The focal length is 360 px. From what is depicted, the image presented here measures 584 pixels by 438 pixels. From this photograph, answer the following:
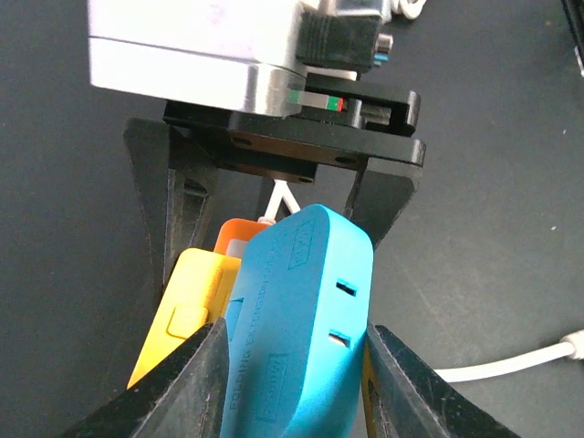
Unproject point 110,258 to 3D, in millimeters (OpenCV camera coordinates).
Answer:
(-120, 24, 235)

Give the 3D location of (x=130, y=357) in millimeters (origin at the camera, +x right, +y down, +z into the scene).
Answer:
(-95, 79, 208)

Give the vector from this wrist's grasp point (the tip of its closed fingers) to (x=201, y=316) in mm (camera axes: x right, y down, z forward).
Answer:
(-34, 1, 35)

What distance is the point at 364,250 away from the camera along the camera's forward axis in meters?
0.098

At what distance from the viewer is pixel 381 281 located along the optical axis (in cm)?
23.9

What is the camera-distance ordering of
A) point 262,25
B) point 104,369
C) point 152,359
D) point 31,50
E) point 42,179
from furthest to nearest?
point 31,50 → point 42,179 → point 104,369 → point 152,359 → point 262,25

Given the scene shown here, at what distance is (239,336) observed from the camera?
0.106 meters

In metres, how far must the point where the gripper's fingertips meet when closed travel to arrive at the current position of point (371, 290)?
0.150

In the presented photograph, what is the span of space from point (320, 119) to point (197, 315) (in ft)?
0.274

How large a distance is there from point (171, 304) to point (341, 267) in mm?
73

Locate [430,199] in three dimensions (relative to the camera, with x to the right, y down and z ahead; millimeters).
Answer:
(105, -17, 272)

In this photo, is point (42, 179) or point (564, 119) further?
point (564, 119)

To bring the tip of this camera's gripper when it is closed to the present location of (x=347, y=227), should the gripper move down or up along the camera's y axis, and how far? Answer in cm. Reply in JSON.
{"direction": "up", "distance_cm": 3.1}

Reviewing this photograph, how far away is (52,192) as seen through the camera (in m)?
0.256

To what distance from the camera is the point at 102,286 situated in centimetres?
22.6

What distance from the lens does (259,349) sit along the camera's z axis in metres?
0.094

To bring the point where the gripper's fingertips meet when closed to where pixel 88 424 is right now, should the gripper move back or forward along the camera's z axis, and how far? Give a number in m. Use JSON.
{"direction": "back", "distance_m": 0.043}

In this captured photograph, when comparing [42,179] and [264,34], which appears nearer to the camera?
[264,34]

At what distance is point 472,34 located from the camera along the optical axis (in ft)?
1.225

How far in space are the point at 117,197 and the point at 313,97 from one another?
18.8cm

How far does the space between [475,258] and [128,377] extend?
237mm

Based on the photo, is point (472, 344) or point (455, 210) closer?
point (472, 344)

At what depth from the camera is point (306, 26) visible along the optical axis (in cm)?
7.3

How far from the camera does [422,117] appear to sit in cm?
31.2

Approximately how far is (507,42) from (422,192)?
229mm

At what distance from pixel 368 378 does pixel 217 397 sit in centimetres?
3.7

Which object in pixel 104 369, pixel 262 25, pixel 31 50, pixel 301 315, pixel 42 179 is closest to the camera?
pixel 262 25
